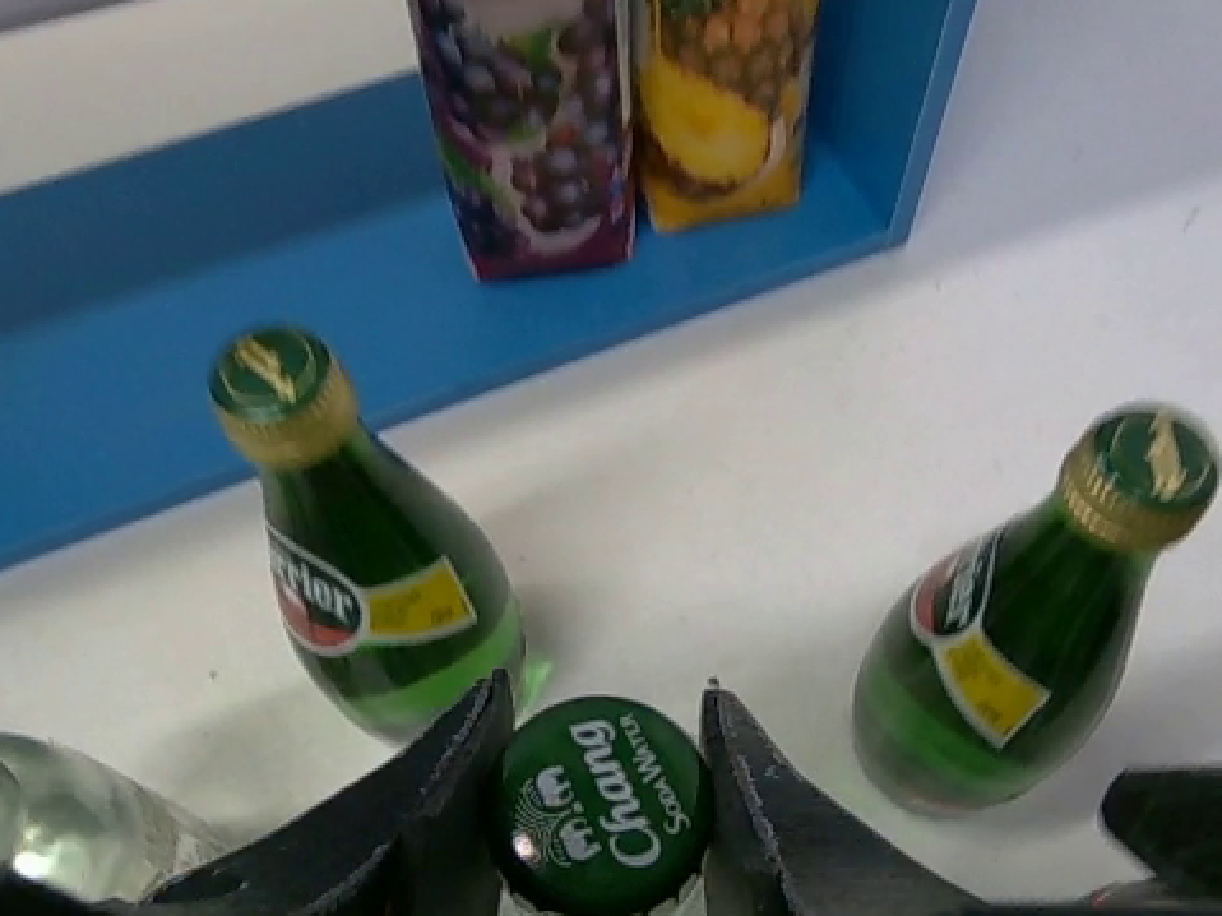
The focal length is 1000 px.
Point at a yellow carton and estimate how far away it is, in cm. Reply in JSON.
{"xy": [725, 85], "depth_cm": 38.4}
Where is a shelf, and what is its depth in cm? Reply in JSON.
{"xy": [70, 381], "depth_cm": 42.4}
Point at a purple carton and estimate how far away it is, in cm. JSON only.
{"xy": [524, 113], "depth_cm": 35.6}
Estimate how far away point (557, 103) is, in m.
0.355
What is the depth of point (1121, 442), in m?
0.197
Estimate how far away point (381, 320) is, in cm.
43.6
